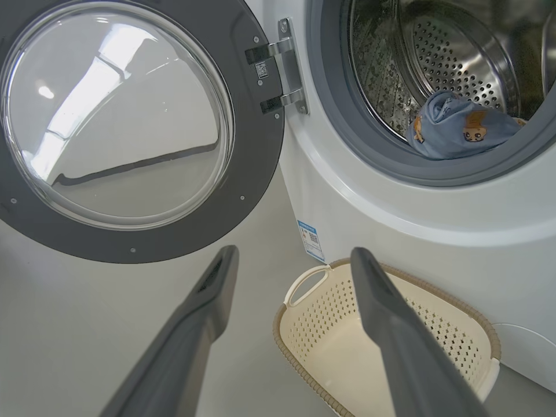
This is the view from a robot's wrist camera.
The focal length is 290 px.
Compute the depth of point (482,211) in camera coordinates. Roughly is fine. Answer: I'd say 0.32 metres.
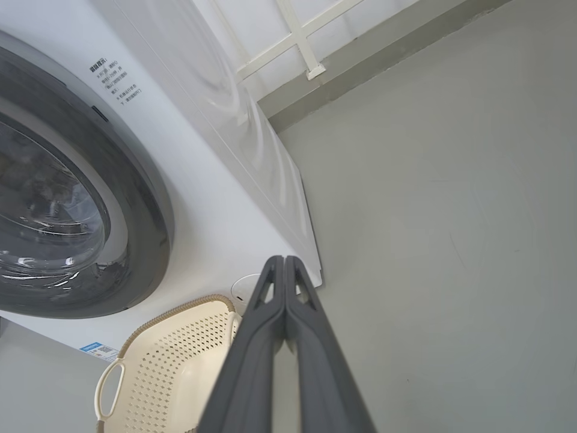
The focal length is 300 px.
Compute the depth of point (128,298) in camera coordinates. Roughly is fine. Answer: I'd say 0.45 metres.
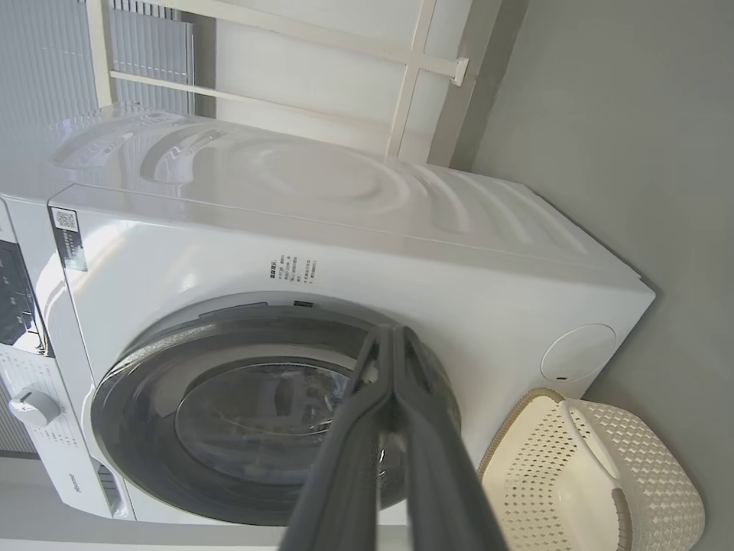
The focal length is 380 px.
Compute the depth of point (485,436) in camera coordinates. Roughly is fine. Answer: I'd say 0.56 metres.
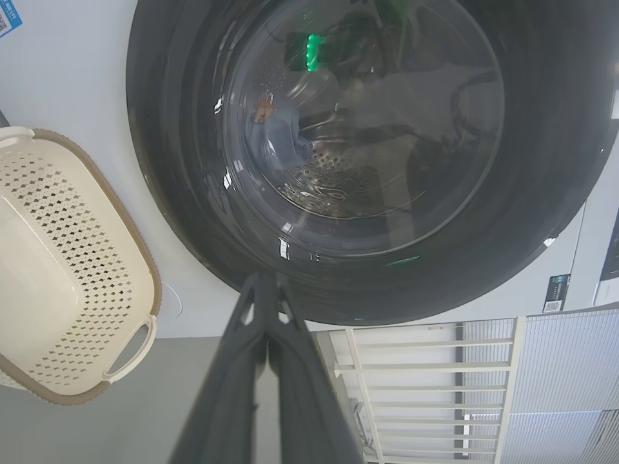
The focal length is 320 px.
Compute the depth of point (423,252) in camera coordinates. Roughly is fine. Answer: I'd say 0.38 metres.
